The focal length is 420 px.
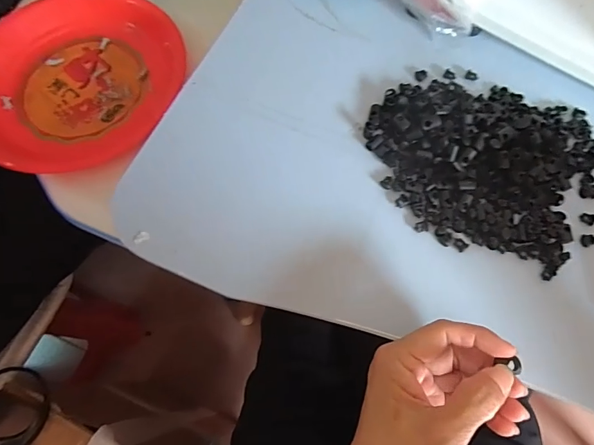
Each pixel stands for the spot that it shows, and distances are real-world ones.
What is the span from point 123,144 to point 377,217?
0.288 m

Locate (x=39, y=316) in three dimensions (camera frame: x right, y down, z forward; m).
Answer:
(-0.352, 0.130, 0.607)

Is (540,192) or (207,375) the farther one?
(207,375)

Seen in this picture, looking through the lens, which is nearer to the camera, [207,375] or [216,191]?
[216,191]

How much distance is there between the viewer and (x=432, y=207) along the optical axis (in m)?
0.330

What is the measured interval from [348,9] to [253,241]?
9.84 inches

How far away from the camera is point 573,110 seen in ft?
1.156

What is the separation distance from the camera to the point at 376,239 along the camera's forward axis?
0.327 meters

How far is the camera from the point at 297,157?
0.358 meters

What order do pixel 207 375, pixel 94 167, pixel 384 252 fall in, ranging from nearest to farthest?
1. pixel 384 252
2. pixel 94 167
3. pixel 207 375

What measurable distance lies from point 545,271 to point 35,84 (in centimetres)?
53.7

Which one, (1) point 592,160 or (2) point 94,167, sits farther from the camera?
(2) point 94,167

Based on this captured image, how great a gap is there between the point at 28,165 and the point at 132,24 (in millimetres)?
182

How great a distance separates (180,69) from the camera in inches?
18.39

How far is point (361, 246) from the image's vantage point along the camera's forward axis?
0.327 meters

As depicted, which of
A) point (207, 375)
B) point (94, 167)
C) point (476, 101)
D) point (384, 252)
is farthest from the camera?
point (207, 375)

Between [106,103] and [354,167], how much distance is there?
283 millimetres

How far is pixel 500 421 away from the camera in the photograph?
24.4cm

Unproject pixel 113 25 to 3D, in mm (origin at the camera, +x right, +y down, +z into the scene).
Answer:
(-195, -213, 467)

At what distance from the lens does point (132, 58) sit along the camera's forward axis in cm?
47.3

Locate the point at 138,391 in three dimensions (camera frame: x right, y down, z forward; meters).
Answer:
(-0.333, 0.360, 0.919)

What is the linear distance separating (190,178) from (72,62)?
0.255m

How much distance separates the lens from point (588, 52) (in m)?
0.354
